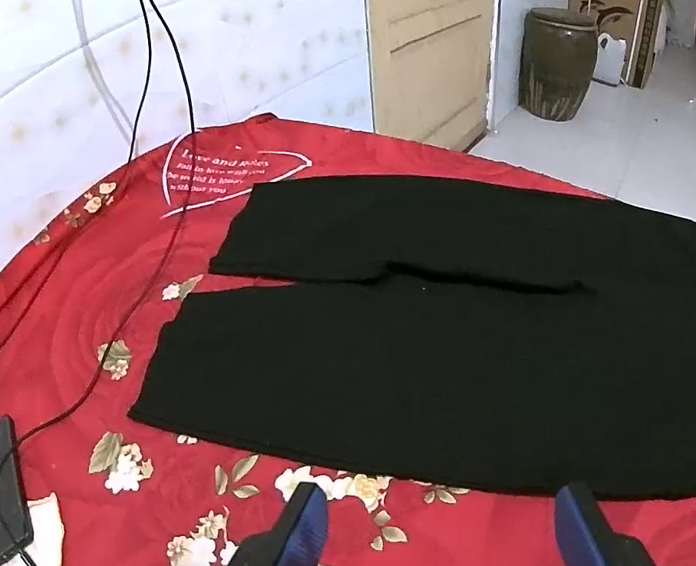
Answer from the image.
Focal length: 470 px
pants visible?
Answer: Yes
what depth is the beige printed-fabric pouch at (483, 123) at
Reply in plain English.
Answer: I don't see any beige printed-fabric pouch in this image.
Compute the depth of the spot at (331, 378) in camera coordinates. Reply in plain English.
Answer: It's roughly 0.377 m from the lens.
Report the depth value at the spot at (178, 203). Reply in plain English.
Answer: Roughly 0.597 m from the viewpoint.
